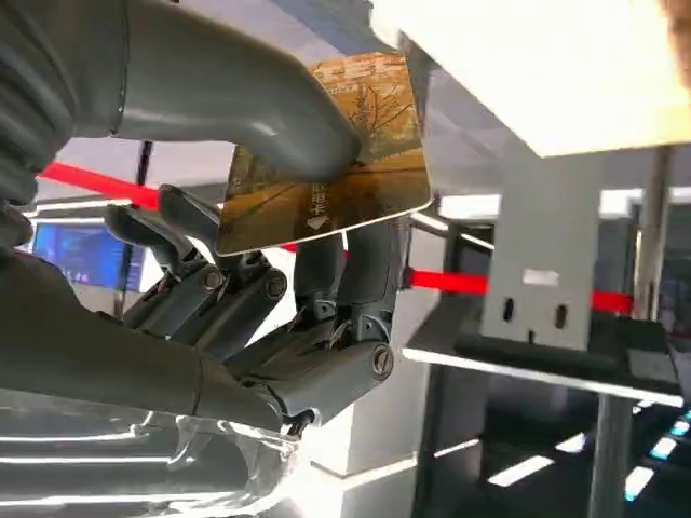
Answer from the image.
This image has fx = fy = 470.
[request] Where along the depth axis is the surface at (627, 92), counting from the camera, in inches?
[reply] Maybe 14.6 in.
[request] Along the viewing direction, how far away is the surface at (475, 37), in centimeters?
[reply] Estimated at 32.3 cm.
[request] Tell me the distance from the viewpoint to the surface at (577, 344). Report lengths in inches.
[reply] The camera is 34.7 in from the surface at (577, 344).
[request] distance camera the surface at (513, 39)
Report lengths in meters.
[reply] Approximately 0.320 m.
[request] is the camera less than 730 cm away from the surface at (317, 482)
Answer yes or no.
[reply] Yes.
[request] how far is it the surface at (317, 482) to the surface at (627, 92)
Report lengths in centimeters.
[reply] About 310.8 cm, straight-line.
